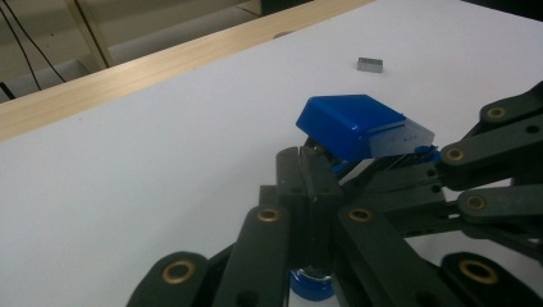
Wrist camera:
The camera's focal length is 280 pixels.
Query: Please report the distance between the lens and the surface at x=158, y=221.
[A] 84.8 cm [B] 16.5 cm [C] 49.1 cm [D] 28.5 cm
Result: [B]
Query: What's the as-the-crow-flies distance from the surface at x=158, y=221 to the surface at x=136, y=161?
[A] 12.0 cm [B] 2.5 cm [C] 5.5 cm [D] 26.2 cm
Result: [C]
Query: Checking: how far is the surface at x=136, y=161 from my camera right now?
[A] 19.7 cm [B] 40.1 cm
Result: [A]
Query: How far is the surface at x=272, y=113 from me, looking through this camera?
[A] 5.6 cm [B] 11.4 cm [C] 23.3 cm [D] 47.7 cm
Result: [C]
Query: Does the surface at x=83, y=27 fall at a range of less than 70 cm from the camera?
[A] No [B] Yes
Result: [A]
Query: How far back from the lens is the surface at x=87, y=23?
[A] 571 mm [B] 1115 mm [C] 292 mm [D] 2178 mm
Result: [B]
